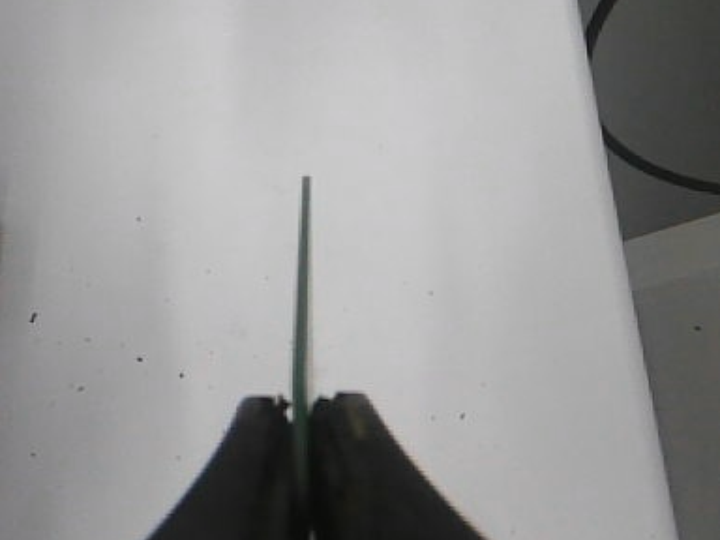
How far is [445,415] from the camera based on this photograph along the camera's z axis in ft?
0.978

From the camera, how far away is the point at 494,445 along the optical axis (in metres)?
0.297

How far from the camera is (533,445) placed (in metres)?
0.299

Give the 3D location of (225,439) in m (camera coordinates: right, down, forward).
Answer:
(-0.017, 0.021, 0.114)

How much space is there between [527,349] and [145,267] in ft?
0.424

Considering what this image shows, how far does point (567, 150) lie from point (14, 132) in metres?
0.194

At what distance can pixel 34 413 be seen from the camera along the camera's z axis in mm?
280

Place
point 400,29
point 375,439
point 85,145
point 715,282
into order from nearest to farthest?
point 375,439 < point 85,145 < point 400,29 < point 715,282

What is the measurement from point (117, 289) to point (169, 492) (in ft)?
0.220

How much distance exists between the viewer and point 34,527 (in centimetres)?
27.0

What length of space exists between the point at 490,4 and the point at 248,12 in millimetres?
92

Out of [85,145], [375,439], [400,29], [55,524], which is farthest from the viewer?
[400,29]

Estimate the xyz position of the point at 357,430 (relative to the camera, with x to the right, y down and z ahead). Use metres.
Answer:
(0.000, 0.019, 0.111)

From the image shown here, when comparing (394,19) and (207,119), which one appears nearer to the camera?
(207,119)

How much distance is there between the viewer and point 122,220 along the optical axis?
0.304 meters

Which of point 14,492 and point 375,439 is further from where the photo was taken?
point 14,492

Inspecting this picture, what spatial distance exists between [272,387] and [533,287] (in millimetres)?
95

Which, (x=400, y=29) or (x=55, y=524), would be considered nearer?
(x=55, y=524)

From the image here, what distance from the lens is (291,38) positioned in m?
0.335

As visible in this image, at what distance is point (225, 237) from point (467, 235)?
0.083 metres

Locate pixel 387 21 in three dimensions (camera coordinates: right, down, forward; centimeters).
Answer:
(1.0, -9.3, 34.3)

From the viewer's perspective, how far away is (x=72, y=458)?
10.93 inches

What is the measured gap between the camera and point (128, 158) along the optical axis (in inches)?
12.25
